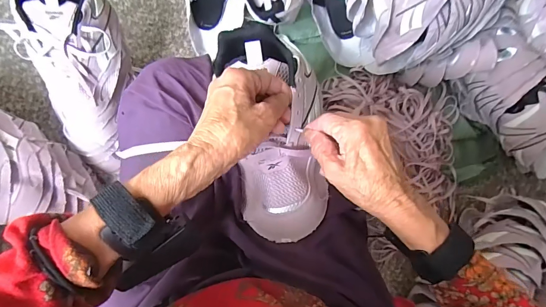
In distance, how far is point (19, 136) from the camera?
59.0 cm

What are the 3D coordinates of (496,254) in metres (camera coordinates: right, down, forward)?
(0.460, 0.208, 0.693)

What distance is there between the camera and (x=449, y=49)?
669mm

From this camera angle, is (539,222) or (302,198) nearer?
(302,198)

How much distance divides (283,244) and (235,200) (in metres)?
0.07

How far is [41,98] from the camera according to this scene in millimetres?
733

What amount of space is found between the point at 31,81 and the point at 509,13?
3.448ft

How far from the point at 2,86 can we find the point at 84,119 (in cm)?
27.9

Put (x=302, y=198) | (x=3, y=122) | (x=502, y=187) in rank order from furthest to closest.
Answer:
(x=502, y=187), (x=3, y=122), (x=302, y=198)

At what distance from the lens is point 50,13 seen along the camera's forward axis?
19.23 inches

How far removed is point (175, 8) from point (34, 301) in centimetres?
73.7

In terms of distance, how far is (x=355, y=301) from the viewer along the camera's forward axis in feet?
1.11

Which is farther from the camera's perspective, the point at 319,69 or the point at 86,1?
the point at 319,69

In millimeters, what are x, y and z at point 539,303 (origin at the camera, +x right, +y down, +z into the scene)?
(565, 318, 715)

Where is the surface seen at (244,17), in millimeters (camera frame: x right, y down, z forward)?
(-67, -316, 782)

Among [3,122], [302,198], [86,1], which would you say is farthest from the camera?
[3,122]

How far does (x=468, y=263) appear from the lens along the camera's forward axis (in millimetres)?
264

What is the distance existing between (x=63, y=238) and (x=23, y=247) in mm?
22

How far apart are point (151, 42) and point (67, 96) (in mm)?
261

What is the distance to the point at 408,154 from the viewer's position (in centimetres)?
75.0

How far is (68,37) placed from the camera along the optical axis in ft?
1.66

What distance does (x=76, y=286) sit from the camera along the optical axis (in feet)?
0.67
